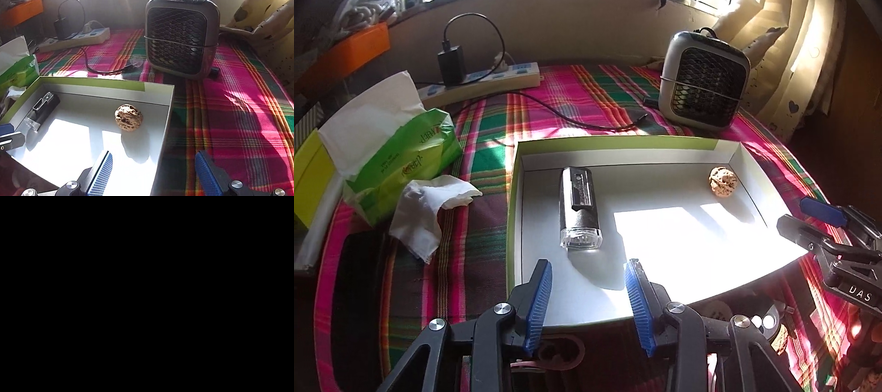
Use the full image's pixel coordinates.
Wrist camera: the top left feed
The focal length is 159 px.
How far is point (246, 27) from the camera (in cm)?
36.9
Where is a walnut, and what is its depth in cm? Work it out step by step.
Pixel: (128, 117)
Endpoints: (118, 108), (138, 128)
Apparent span = sqrt((138 - 118)^2 + (128 - 108)^2) = 28 px
Actual span ≈ 3.2 cm
Depth = focal length * actual span / apparent span = 159 * 3.2 / 28 = 18.2 cm
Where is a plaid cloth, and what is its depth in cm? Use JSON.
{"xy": [243, 126], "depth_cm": 18.9}
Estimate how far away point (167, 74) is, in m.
0.267
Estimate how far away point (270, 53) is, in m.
0.468
